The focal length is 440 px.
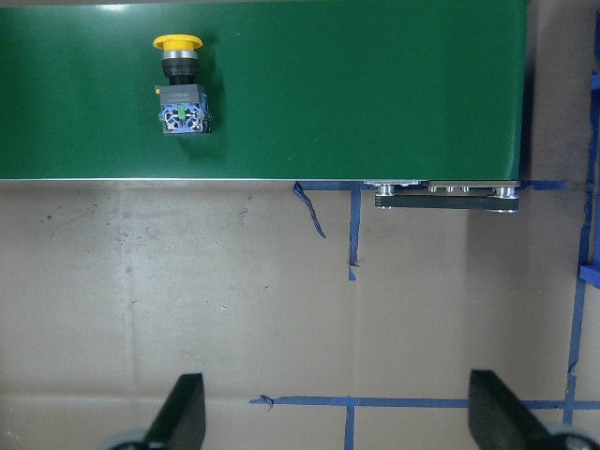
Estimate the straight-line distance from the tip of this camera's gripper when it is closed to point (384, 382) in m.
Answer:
0.351

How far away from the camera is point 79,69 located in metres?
0.382

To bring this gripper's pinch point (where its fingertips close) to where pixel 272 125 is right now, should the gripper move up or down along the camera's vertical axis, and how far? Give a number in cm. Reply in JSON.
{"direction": "up", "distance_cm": 14.5}

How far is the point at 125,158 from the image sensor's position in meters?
0.389

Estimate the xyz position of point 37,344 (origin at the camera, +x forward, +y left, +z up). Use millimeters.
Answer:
(492, 299, -135)

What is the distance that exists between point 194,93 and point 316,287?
232 millimetres

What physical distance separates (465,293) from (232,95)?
1.019ft

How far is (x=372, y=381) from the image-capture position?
48.1 centimetres

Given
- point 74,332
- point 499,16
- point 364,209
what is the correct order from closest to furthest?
point 499,16 → point 364,209 → point 74,332

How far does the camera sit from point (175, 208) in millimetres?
465

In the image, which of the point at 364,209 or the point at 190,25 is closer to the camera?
the point at 190,25

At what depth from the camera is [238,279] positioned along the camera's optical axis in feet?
1.550

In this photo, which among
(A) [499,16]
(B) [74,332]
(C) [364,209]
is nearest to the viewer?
(A) [499,16]

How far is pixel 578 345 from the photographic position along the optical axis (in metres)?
0.466

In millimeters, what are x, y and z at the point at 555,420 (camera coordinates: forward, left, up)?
(479, -280, -216)

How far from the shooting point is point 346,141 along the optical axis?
37.9 centimetres

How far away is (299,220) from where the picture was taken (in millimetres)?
461

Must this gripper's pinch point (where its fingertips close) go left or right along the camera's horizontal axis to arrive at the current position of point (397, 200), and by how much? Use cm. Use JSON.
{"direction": "right", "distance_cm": 7.7}

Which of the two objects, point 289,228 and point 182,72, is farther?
point 289,228

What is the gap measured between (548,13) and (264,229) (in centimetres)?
35.3

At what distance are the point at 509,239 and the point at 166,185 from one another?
0.364m

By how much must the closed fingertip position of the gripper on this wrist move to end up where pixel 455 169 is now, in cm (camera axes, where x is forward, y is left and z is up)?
(21.8, -12.1, 10.6)

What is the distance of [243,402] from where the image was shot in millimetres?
491

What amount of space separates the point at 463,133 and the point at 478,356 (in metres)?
0.248

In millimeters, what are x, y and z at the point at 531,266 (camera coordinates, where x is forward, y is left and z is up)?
(457, -240, -44)

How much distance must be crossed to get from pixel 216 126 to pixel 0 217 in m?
0.280
